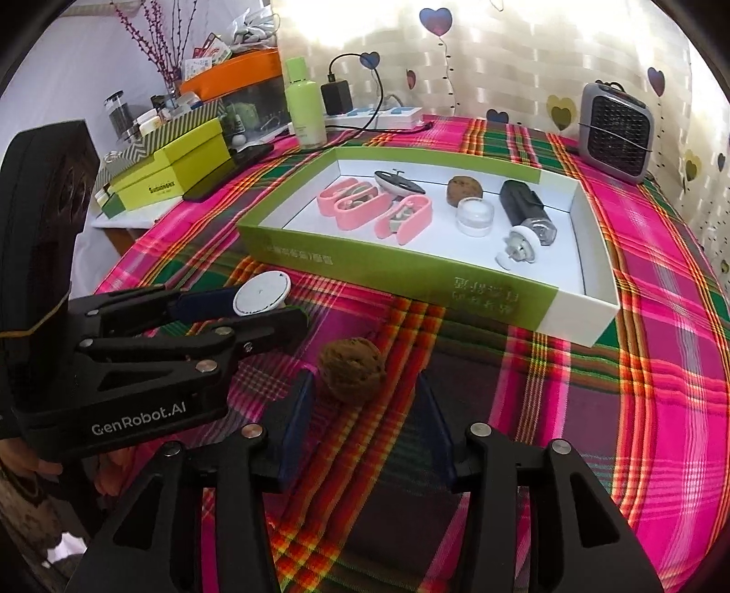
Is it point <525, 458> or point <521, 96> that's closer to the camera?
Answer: Point <525, 458>
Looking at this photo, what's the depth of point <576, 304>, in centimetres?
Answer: 10.3 cm
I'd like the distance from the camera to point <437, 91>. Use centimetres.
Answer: 41.9 cm
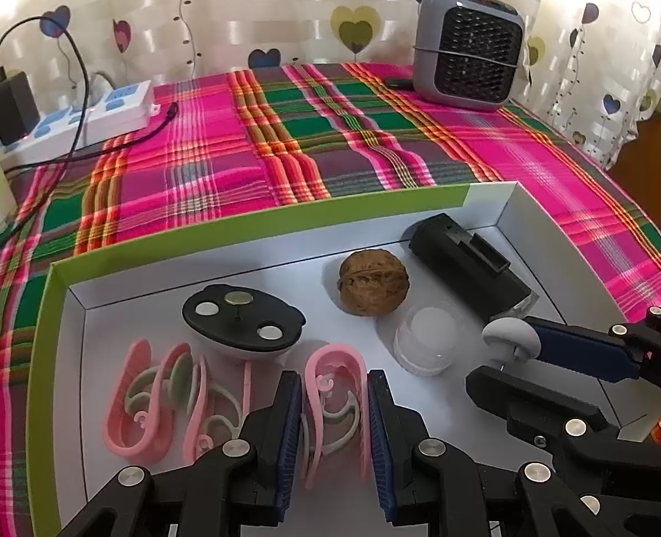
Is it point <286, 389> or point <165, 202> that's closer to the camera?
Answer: Point <286, 389>
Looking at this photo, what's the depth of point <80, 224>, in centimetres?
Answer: 17.9 cm
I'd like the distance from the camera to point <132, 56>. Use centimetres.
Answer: 31.5 cm
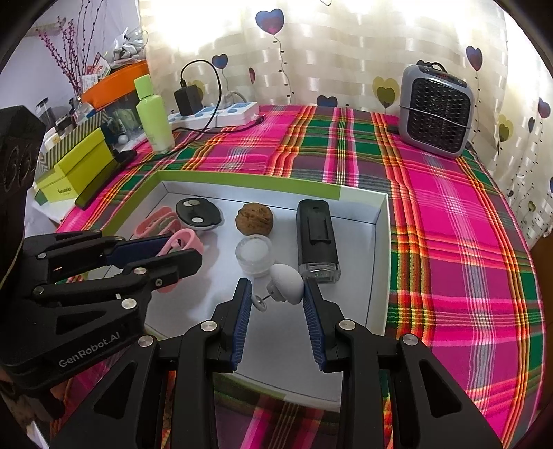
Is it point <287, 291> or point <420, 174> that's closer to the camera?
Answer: Point <287, 291>
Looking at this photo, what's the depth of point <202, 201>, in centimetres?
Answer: 19.7 cm
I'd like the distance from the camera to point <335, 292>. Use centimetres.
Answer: 13.8 cm
